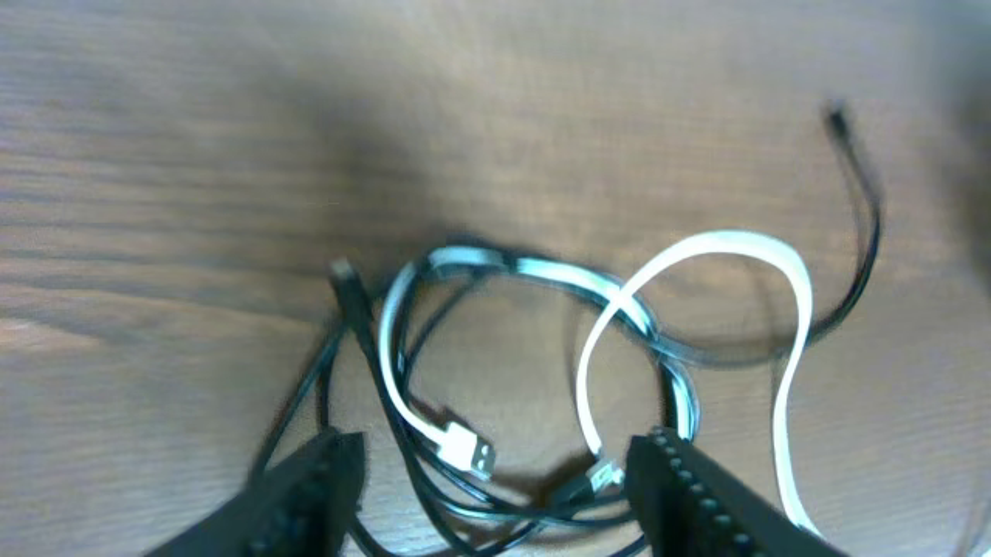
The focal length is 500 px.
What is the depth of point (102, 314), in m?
0.188
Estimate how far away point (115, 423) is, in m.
0.181
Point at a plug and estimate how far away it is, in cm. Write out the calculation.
Location: (466, 451)
Opposite edges: (460, 469), (476, 435)
Size in the image = √((476 - 460)² + (469 - 435)²) = 38 px
True size ≈ 1.5 cm
Distance = focal length · true size / size in the image = 500 · 1.5 / 38 = 19.7 cm
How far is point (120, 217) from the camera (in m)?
0.197
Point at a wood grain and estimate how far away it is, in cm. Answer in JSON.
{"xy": [245, 140], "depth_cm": 21.8}
